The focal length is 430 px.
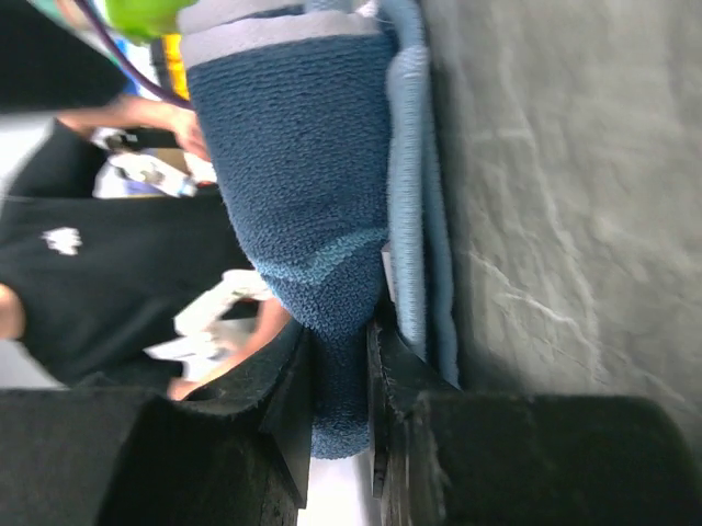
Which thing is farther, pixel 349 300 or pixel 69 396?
pixel 349 300

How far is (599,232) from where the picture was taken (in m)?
0.064

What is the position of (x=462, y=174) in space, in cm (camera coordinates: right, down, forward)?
(2.4, -2.0, 10.1)

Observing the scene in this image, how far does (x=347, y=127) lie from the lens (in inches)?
4.12

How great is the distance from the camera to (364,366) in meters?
0.129

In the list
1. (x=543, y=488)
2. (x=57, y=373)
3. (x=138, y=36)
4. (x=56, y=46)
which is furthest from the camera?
(x=138, y=36)

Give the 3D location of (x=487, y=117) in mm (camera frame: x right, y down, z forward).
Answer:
(26, -29, 86)

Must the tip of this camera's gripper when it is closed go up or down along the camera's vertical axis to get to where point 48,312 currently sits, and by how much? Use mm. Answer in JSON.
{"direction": "down", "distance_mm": 91}

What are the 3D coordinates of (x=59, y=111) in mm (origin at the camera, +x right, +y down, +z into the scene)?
(-82, -41, 116)

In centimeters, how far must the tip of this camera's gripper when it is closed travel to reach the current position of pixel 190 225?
99.7

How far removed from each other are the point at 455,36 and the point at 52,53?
10.8 centimetres

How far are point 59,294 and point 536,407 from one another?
1.088m

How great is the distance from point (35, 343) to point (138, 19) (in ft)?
2.391

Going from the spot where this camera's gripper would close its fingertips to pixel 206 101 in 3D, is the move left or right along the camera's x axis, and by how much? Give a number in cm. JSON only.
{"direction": "left", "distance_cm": 3.2}

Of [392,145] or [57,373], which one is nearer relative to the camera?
[392,145]

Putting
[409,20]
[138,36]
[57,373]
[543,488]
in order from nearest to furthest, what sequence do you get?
[543,488] → [409,20] → [57,373] → [138,36]

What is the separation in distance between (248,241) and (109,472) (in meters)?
0.089

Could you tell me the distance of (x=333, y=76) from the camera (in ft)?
0.328

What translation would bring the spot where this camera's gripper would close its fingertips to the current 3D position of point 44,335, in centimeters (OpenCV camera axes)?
(-65.3, 13.8, 73.9)

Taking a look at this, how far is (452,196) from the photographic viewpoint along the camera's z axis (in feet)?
0.355

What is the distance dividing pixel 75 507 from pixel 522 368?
8.4cm

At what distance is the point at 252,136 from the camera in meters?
0.103

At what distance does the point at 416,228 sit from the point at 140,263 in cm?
100.4

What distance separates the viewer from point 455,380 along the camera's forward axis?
0.122 metres

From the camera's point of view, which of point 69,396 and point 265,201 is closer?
point 69,396

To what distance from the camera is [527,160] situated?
0.077 m

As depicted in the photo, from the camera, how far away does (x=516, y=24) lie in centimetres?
7.2
